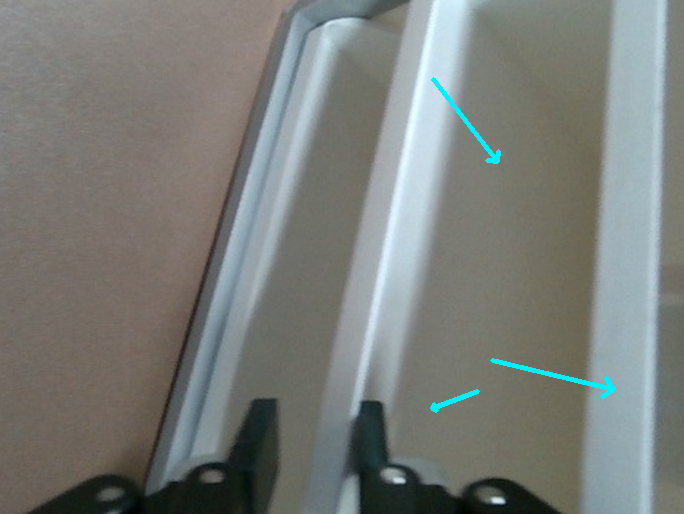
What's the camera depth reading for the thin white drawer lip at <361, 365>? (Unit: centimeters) 14.0 centimetres
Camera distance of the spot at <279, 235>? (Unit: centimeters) 21.0 centimetres
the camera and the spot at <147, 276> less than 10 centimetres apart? Nope
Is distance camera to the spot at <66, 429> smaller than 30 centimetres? Yep
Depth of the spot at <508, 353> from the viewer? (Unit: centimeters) 18.9 centimetres
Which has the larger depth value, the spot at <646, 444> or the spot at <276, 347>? The spot at <276, 347>
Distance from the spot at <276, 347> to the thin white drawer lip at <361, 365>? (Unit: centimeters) 6.5 centimetres
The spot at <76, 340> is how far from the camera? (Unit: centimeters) 18.4 centimetres
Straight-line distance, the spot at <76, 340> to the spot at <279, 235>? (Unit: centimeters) 7.6 centimetres
